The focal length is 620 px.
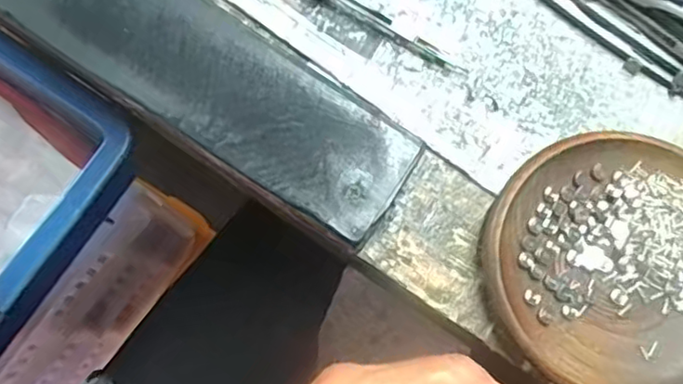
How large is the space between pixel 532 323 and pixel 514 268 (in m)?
0.024

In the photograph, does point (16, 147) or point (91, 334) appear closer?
point (16, 147)

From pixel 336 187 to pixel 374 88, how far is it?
0.180 ft

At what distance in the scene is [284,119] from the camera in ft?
0.923

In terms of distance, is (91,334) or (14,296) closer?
(14,296)

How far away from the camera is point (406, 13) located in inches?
12.07

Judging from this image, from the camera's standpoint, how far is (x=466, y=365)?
199 millimetres

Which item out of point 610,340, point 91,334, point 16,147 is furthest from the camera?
point 91,334

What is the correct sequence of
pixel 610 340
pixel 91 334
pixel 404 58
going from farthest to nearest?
pixel 91 334 > pixel 404 58 > pixel 610 340

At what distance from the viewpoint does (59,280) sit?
38.2 cm

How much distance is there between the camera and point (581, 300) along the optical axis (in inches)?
10.61

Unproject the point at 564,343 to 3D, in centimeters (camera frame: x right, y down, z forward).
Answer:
(9.3, 6.4, 26.2)

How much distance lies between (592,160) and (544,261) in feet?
0.167

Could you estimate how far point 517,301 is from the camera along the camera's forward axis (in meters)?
0.264

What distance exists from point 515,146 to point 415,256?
0.071 metres

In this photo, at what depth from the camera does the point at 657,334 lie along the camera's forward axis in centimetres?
26.7

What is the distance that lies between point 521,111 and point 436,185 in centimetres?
5.5

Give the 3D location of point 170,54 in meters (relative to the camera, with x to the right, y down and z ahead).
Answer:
(-0.080, -0.064, 0.284)

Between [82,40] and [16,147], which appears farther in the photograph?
[16,147]

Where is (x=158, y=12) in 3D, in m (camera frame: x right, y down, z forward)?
(-0.087, -0.086, 0.291)

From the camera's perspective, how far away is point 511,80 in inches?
11.80

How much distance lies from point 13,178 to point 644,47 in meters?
0.371

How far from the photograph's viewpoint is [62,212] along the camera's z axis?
318 millimetres
